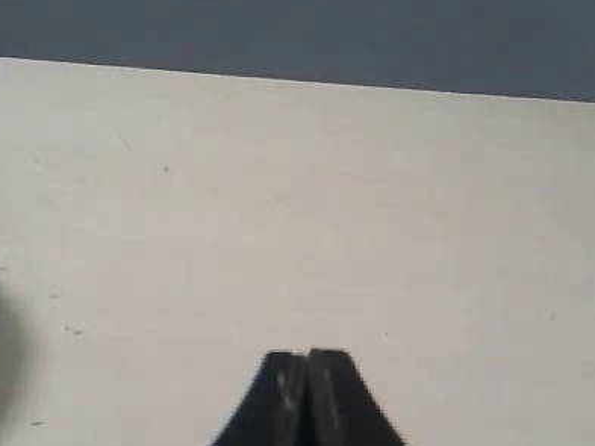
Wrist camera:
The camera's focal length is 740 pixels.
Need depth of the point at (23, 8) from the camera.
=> Approx. 81.9 centimetres.
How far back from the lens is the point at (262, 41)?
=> Approx. 86.2 centimetres.
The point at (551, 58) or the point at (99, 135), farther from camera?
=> The point at (551, 58).
